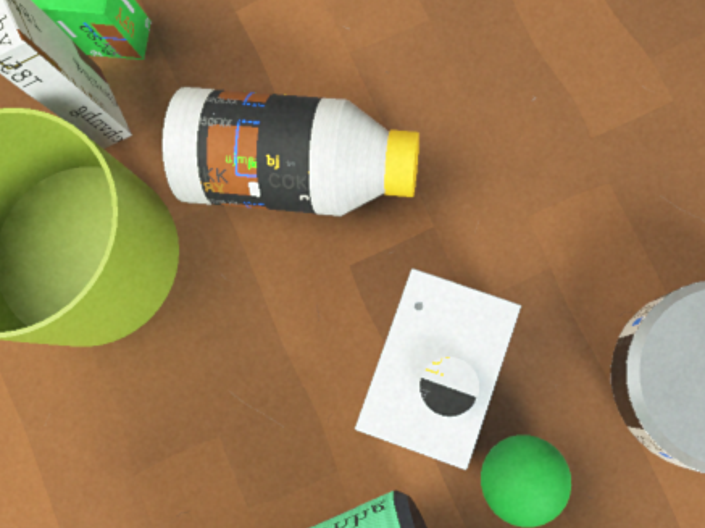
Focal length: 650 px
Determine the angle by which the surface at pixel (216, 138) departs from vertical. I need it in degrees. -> 80°
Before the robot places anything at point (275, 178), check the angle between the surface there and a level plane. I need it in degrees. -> 44°
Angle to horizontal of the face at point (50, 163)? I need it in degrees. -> 88°
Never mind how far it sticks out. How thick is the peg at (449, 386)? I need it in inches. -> 1 inch
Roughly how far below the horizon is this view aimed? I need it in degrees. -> 77°
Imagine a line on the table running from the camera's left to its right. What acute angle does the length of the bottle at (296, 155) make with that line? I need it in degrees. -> 7°
